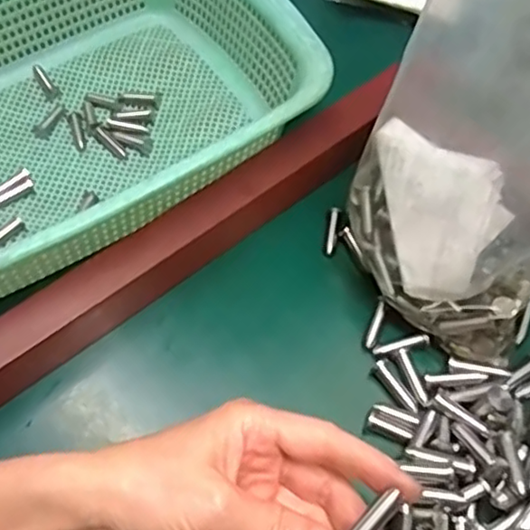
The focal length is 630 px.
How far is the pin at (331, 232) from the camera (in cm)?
39.1
